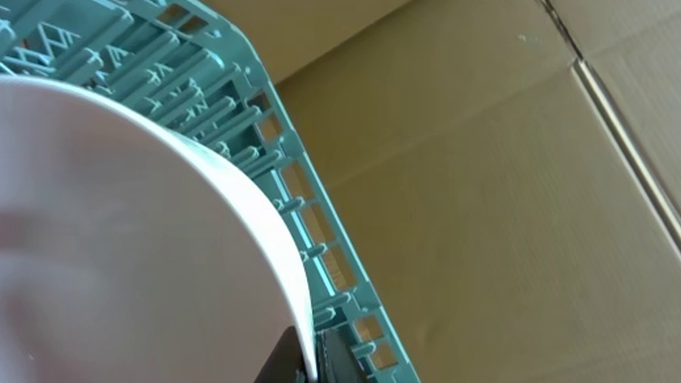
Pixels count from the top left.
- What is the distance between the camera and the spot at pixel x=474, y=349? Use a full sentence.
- The camera is separated from the spot at pixel x=474, y=349 by 646mm.
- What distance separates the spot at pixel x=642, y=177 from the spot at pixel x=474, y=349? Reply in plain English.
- Straight-line distance, the spot at pixel x=642, y=177 to the spot at pixel x=474, y=349: 329mm.
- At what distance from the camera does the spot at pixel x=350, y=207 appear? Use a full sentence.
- The spot at pixel x=350, y=207 appears at a camera distance of 682mm.
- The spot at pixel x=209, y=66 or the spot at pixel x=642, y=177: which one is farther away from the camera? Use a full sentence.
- Seen from the camera, of the spot at pixel x=209, y=66 and the spot at pixel x=642, y=177 the further one is the spot at pixel x=642, y=177.
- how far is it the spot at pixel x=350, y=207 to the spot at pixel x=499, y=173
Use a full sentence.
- Between the spot at pixel x=350, y=207 and the spot at pixel x=499, y=173, the distance is 224mm.
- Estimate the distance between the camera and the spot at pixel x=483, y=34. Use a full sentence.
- The camera depth at the spot at pixel x=483, y=34 is 628mm.
